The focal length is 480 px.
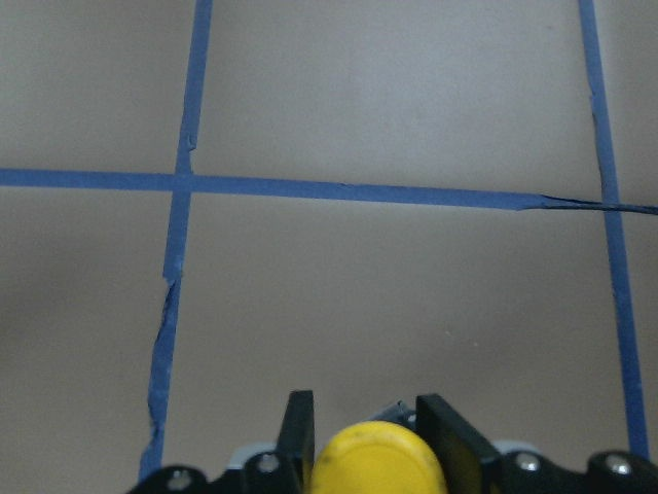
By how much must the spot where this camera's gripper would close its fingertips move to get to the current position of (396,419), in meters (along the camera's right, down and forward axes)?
(0.018, 0.021, 0.057)

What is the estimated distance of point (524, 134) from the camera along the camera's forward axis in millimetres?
276

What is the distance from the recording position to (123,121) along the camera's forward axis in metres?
0.264

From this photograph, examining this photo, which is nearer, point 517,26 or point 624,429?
point 624,429

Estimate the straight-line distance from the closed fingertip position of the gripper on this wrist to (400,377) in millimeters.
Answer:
83

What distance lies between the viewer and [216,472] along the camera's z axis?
225mm

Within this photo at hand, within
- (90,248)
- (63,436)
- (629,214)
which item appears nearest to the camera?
(63,436)

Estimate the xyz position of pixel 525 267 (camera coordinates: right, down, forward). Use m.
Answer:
(0.104, 0.011, 0.257)

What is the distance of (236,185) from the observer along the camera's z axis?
0.259m

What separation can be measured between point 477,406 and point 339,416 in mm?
69

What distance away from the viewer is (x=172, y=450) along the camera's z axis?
0.226 m

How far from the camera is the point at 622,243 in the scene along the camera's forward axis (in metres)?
0.263

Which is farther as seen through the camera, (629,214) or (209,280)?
(629,214)

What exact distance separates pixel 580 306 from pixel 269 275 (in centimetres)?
16.5

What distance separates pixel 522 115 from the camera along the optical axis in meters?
0.278

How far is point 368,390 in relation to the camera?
237 millimetres

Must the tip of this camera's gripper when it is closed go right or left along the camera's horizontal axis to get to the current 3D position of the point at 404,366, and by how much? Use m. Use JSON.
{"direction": "right", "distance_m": 0.025}

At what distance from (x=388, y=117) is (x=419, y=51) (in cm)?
4.8

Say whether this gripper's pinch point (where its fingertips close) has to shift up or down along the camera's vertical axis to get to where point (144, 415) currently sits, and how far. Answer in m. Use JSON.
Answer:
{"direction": "down", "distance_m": 0.023}

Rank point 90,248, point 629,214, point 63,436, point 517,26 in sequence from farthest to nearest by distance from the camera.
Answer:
point 517,26 > point 629,214 > point 90,248 > point 63,436

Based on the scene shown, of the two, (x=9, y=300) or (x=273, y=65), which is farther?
(x=273, y=65)

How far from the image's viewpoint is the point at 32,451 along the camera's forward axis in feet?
0.730

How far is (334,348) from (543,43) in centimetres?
22.2

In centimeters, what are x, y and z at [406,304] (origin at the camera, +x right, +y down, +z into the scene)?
(3.9, 3.0, 24.9)

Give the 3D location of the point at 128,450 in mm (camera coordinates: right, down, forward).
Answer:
(-96, 96, 225)

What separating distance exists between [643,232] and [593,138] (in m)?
0.060

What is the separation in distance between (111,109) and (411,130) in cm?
16.8
